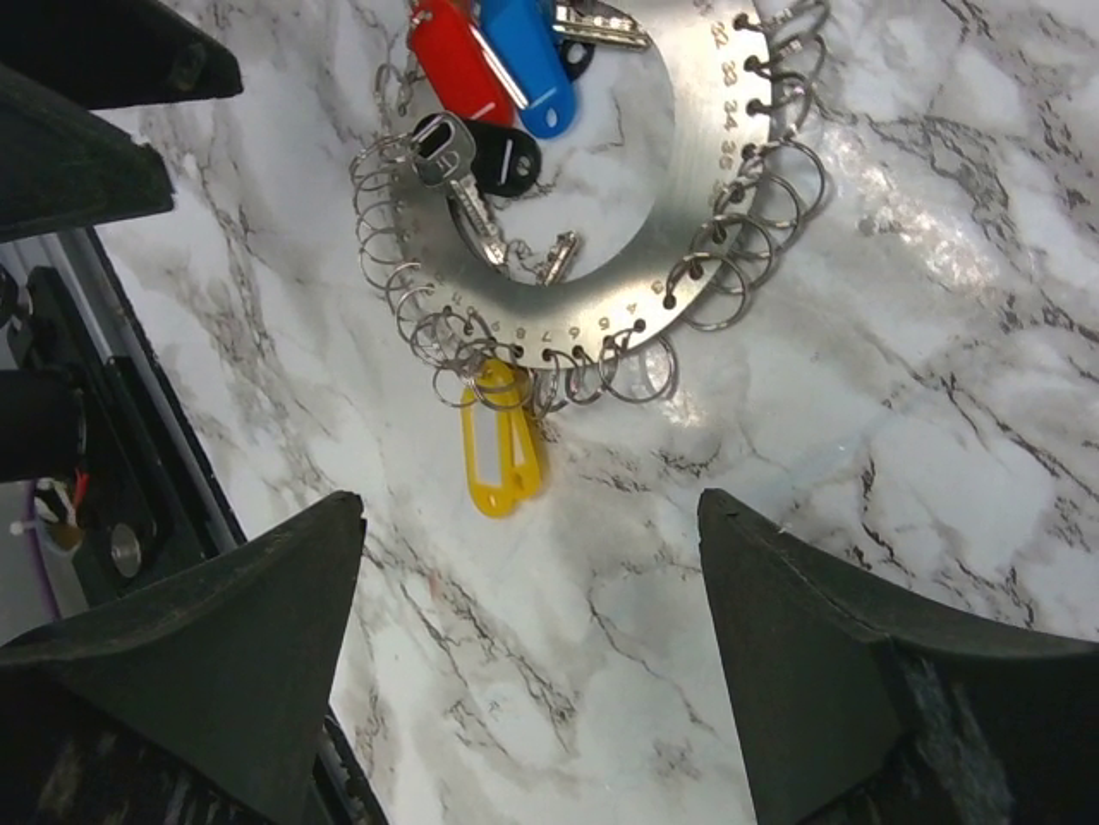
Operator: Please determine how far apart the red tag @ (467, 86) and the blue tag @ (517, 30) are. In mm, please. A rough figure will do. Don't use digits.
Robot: Twenty-five millimetres
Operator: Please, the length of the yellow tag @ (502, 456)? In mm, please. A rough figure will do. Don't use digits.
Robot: Forty-seven millimetres
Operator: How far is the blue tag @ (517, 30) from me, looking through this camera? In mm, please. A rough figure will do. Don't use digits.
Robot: Two hundred six millimetres
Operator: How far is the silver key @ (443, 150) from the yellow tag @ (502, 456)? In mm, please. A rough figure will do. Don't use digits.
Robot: One hundred six millimetres
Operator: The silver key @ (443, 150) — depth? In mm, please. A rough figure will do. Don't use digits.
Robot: Two hundred twenty-nine millimetres
